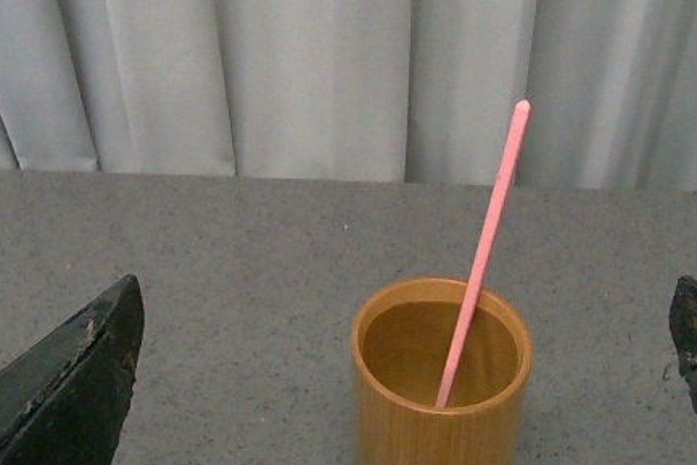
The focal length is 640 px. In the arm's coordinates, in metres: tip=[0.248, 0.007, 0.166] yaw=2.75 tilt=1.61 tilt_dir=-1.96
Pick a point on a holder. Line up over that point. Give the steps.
Holder: at (441, 433)
Where the gripper would land: below the image
Gap right in the image ≈ 0.029 m
Gap up in the image ≈ 0.106 m
Image right, in the arm's axes = (cos(yaw), sin(yaw)) = (cos(2.75), sin(2.75)) = (-0.924, 0.382)
Image up, in the arm's axes = (-sin(yaw), cos(yaw)) = (-0.382, -0.924)
Move = gap right * image right + gap up * image up = 0.029 * (-0.924, 0.382) + 0.106 * (-0.382, -0.924) = (-0.067, -0.087) m
Target = tip + move = (0.248, 0.007) + (-0.067, -0.087) = (0.181, -0.080) m
Length of the move = sqrt((-0.067)^2 + (-0.087)^2) = 0.110 m
Lined up before moving (within 0.02 m)? 0.110 >= 0.02, so no
